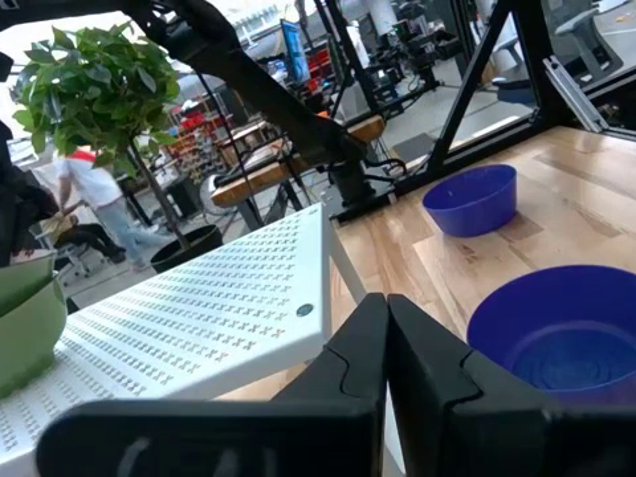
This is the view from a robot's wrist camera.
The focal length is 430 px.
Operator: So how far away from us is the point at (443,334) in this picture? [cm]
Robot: About 7.9 cm.
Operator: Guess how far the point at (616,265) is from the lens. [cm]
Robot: About 34.5 cm.
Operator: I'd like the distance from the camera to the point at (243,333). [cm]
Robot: About 23.4 cm.
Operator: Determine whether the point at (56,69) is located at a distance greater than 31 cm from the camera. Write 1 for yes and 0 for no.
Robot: 1
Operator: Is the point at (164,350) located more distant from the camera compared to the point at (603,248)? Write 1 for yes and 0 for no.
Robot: 0
